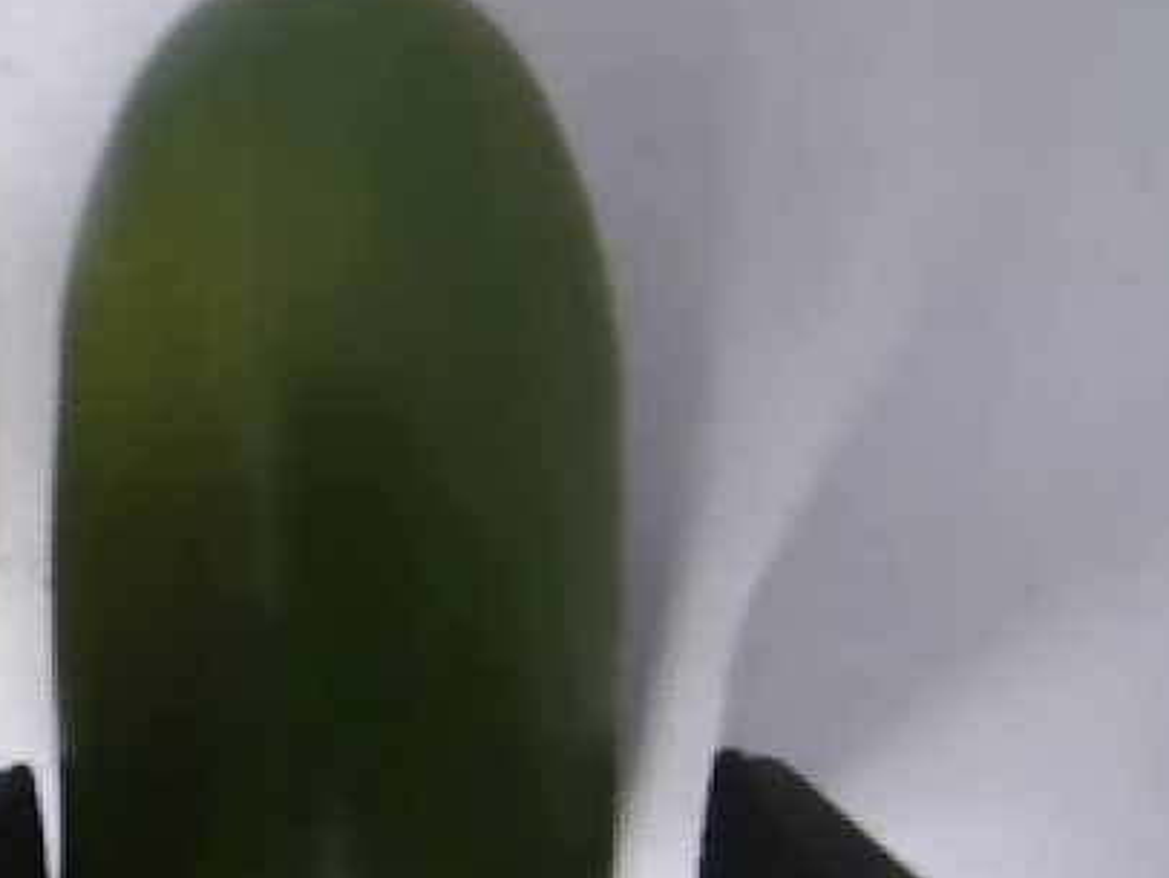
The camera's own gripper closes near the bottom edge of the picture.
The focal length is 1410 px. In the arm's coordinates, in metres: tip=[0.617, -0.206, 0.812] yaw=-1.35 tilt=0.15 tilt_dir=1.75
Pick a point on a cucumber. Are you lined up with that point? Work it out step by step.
Cucumber: at (338, 493)
Spot straight below the gripper: (373, 851)
Gap right in the image ≈ 0.000 m
Gap up in the image ≈ 0.039 m
Image right, in the arm's axes = (cos(yaw), sin(yaw)) = (cos(-1.35), sin(-1.35)) = (0.219, -0.976)
Image up, in the arm's axes = (-sin(yaw), cos(yaw)) = (0.976, 0.219)
Move = gap right × image right + gap up × image up = 0.000 × (0.219, -0.976) + 0.039 × (0.976, 0.219) = (0.038, 0.009) m
New position = tip + move = (0.617, -0.206) + (0.038, 0.009) = (0.655, -0.197) m
Length of the move = √(0.038² + 0.009²) = 0.039 m
Lined up (within 0.02 m)? 0.039 ≥ 0.02, so no
